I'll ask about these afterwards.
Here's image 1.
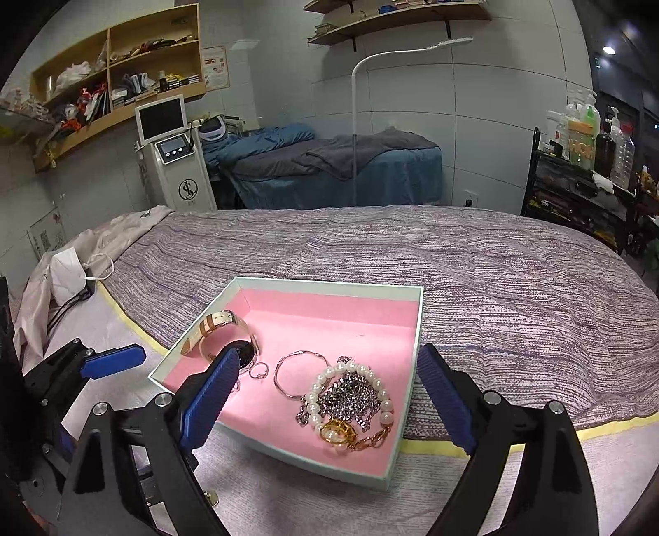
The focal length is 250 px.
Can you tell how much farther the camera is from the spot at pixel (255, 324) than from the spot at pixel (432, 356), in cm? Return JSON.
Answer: {"answer_cm": 17.0}
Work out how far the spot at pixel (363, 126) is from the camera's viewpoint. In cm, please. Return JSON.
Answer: {"answer_cm": 148.9}
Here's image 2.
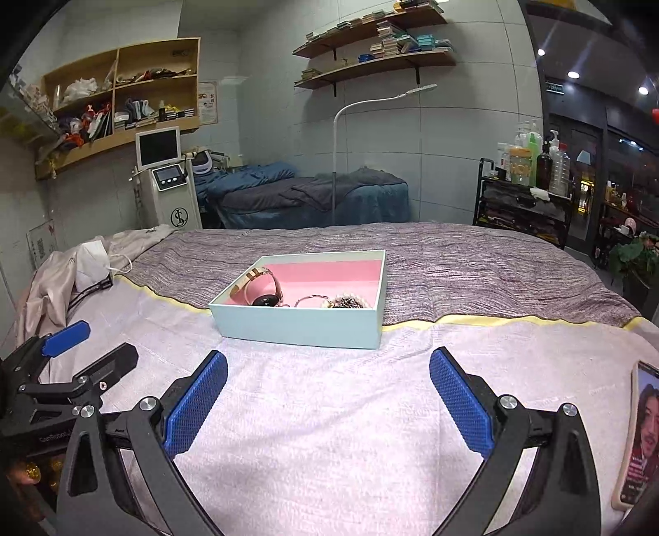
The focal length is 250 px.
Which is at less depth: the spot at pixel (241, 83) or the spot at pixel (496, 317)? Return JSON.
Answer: {"answer": "spot at pixel (496, 317)"}
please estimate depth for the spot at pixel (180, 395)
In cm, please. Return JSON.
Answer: {"answer_cm": 7.2}
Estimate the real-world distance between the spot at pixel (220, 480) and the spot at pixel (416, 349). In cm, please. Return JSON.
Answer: {"answer_cm": 20.9}
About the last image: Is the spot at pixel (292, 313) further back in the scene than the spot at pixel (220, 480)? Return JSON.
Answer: {"answer": true}
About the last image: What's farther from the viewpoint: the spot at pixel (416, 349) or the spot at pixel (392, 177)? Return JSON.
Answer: {"answer": "spot at pixel (392, 177)"}
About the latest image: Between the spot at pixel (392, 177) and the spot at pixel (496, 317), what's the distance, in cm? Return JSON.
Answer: {"answer_cm": 121.4}
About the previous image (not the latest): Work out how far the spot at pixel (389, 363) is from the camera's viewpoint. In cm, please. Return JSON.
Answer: {"answer_cm": 19.9}
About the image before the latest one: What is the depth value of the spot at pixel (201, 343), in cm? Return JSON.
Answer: {"answer_cm": 19.8}
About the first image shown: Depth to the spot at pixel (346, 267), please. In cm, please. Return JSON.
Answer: {"answer_cm": 32.9}
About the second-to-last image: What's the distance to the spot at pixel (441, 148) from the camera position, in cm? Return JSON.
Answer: {"answer_cm": 115.9}
